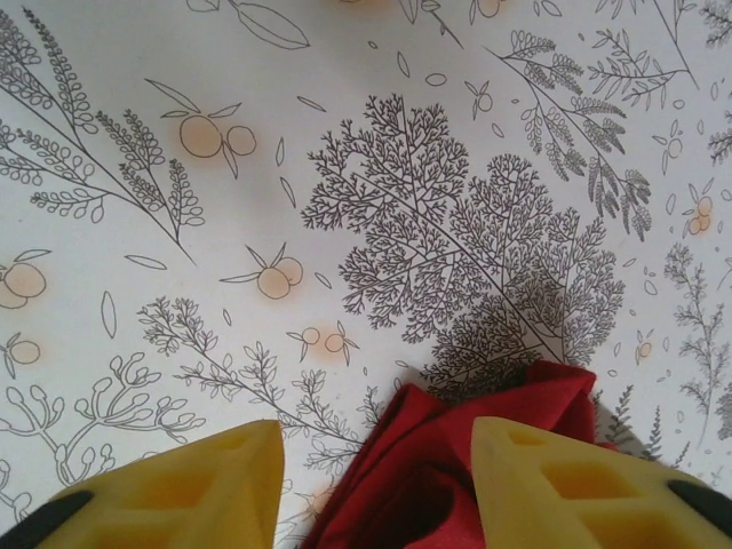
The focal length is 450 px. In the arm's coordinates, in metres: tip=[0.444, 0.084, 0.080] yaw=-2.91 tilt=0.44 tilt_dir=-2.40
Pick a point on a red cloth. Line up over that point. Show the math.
Red cloth: pixel (405, 494)
Spot straight below the gripper: (305, 337)
Offset right in the picture ≈ 0.032 m
Offset up in the picture ≈ -0.064 m
Picture right, in the arm's axes = (cos(yaw), sin(yaw)) = (cos(-2.91), sin(-2.91)) = (-0.973, -0.230)
Picture up, in the arm's axes = (-sin(yaw), cos(yaw)) = (0.230, -0.973)
Move = offset right × picture right + offset up × picture up = 0.032 × (-0.973, -0.230) + (-0.064) × (0.230, -0.973) = (-0.046, 0.055) m
Goal = tip + move = (0.444, 0.084) + (-0.046, 0.055) = (0.398, 0.139) m
Distance to move = √((-0.046)² + 0.055²) = 0.072 m
Lined up to begin with (within 0.02 m)? 0.072 ≥ 0.02, so no
